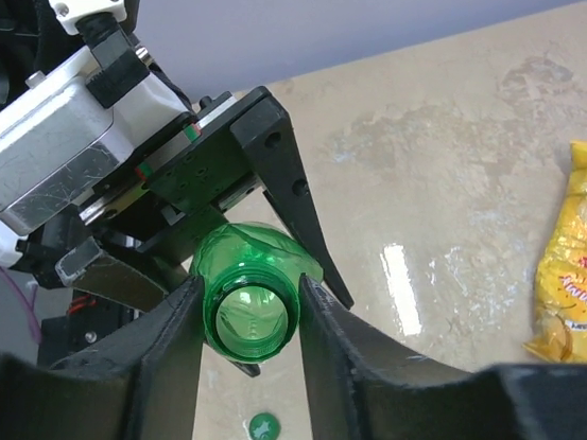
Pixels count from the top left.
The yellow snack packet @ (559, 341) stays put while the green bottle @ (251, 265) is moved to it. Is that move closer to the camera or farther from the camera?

farther

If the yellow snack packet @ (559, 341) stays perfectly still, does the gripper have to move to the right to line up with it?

yes

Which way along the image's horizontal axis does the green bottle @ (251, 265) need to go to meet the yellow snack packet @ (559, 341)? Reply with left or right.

right

